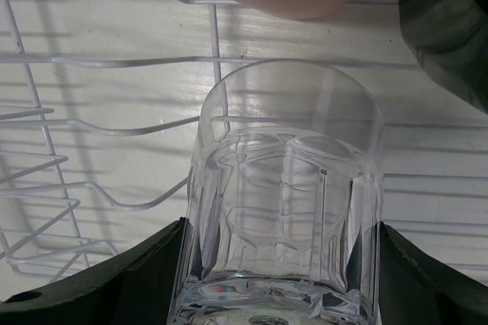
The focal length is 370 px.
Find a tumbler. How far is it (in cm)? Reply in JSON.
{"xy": [286, 166], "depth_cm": 11.5}
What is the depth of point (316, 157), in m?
0.117
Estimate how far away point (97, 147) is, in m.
0.249
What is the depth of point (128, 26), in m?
0.210
